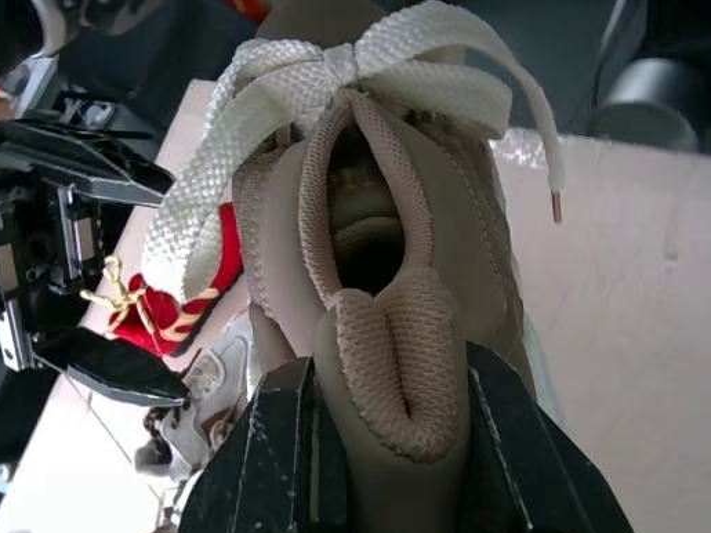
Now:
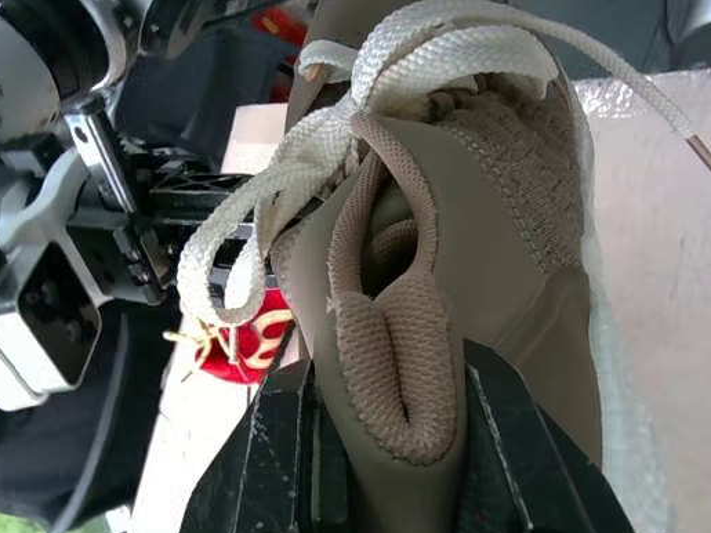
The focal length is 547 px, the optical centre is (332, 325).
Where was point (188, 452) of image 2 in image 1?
[85, 416]
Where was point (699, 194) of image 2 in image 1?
[586, 246]
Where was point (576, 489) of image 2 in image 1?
on the gripper
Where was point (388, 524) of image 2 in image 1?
on the gripper
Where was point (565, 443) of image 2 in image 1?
on the gripper
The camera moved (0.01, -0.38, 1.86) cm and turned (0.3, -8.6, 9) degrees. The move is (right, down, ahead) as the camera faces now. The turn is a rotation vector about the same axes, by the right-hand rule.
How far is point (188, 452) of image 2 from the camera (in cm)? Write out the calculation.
In image 1: (85, 416)
Lens distortion: small
With the camera's turn undone = (85, 416) rotated by (-0.3, 8.6, -9) degrees = (194, 444)
Shift in y = 444 − 452 = -8 px, too small to triangulate
Estimated depth ≈ 60.0 cm
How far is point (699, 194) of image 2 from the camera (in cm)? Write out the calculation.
In image 1: (586, 246)
Lens distortion: small
With the camera's turn undone = (586, 246) rotated by (-0.3, 8.6, -9) degrees = (676, 193)
Shift in x = 676 − 699 = -23 px
Pixels from centre = 676 − 332 = 344 px
Depth = (focal length × move right − pixels from centre × move ahead) ÷ shift = (547 × 0.01 − 344 × 1.86) ÷ (-23) = (5.47 − 639.84) ÷ (-23) = -634.37 ÷ (-23) = 27.6 cm
